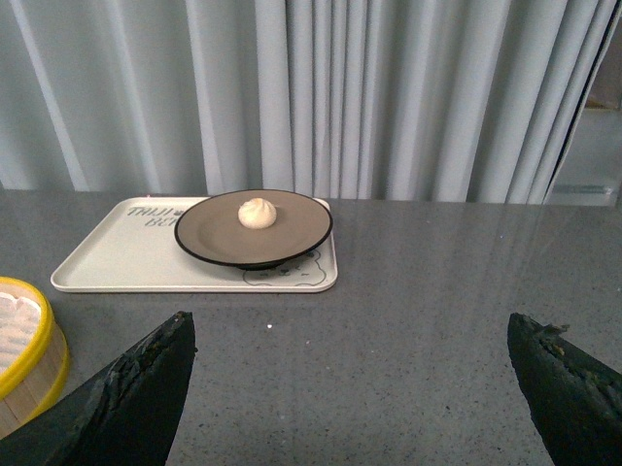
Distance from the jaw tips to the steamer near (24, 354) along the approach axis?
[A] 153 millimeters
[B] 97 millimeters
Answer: [A]
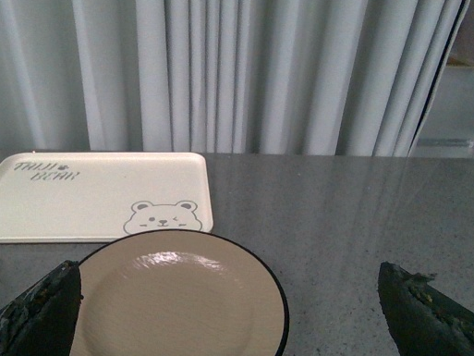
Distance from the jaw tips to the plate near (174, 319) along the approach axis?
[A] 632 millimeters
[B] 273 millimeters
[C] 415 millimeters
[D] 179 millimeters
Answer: [D]
